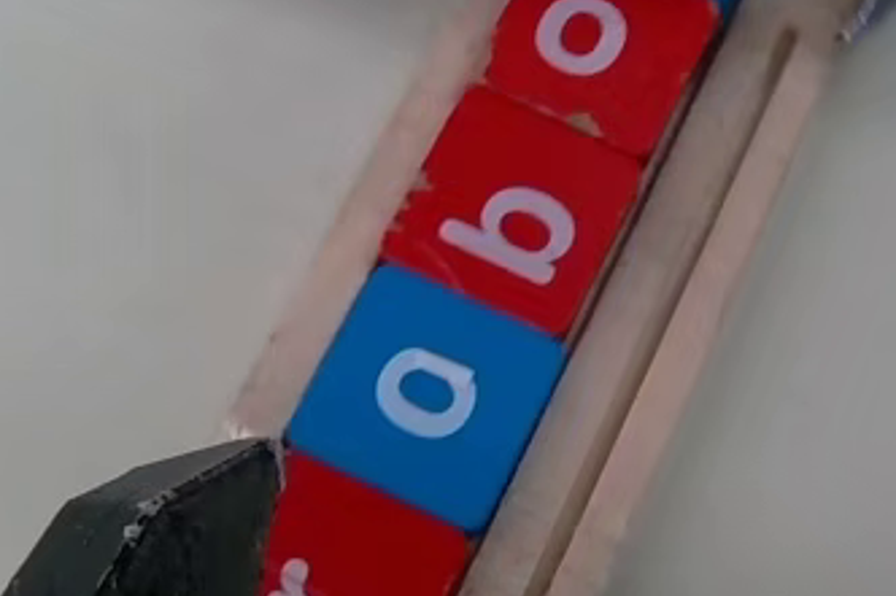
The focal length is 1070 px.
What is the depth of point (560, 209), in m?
0.16
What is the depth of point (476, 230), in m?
0.16
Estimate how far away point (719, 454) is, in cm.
16.3
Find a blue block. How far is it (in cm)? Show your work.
Location: (427, 395)
Endpoints: (331, 347), (527, 443)
Size in pixels = sqrt((527 - 331)**2 + (443 - 347)**2) = 218 px
Actual size ~ 3.2 cm
Distance from the camera = focal length * actual size / size in pixels = 1070 * 3.2 / 218 = 15.7 cm
